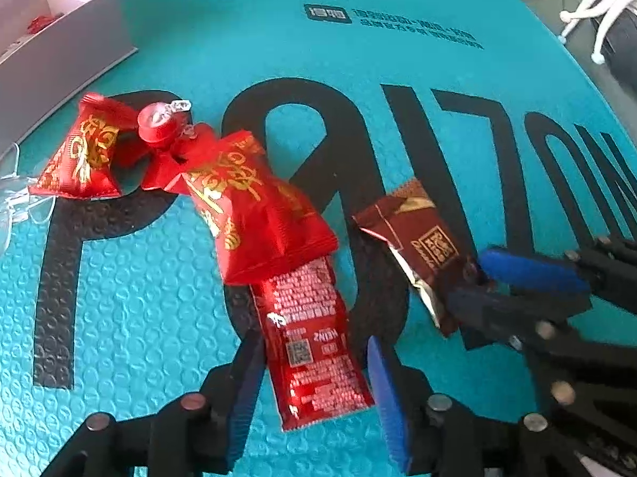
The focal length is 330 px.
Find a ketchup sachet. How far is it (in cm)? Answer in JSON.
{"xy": [317, 381], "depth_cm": 11.1}
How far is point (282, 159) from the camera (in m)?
0.153
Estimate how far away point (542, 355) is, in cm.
8.7
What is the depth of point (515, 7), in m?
0.359
